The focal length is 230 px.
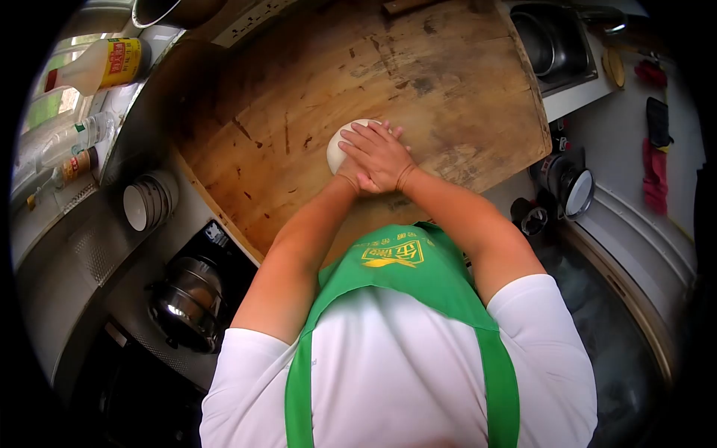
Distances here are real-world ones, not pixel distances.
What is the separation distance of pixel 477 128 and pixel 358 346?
1.774 ft

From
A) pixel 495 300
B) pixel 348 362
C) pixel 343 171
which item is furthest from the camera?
pixel 343 171

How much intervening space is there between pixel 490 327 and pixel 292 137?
0.51 meters

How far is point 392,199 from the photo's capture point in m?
0.58

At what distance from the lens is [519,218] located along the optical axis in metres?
1.41

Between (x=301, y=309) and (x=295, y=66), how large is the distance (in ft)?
1.55

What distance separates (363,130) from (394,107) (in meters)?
0.11

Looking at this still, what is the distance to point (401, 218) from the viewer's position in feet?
1.99

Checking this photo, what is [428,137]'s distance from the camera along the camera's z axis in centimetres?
50.5

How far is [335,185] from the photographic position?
0.43 m

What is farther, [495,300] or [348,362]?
[495,300]

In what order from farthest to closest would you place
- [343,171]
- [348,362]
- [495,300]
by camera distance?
[343,171]
[495,300]
[348,362]

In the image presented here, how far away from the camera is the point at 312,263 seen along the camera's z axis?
0.31 m

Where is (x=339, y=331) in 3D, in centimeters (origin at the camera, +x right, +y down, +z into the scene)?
(-2.2, 10.7, 20.7)

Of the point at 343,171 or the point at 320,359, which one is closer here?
the point at 320,359

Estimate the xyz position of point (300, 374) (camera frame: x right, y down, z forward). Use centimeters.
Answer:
(-5.6, 13.7, 17.0)

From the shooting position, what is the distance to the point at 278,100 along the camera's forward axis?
1.436ft

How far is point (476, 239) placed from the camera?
0.28 metres

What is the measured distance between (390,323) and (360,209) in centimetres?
40.5

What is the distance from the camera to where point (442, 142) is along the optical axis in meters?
0.51

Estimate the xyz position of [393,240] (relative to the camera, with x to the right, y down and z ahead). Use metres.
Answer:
(0.056, 0.033, 0.406)

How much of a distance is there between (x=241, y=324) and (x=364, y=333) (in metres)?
0.14
